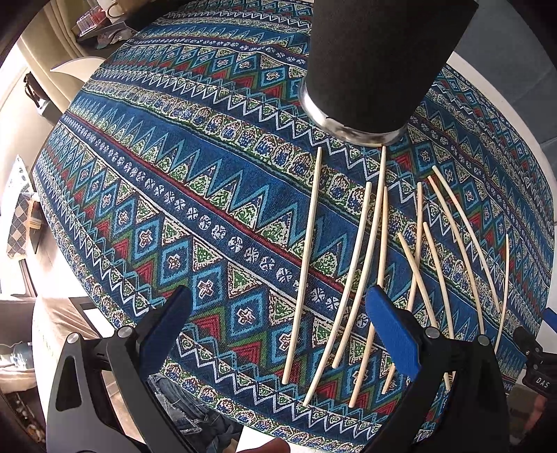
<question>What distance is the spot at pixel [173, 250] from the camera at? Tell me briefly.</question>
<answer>About 16.2 centimeters from the camera.</answer>
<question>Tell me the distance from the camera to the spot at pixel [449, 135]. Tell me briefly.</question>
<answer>That's 17.7 centimeters.</answer>
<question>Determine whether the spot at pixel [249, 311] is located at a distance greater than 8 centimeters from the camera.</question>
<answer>Yep</answer>
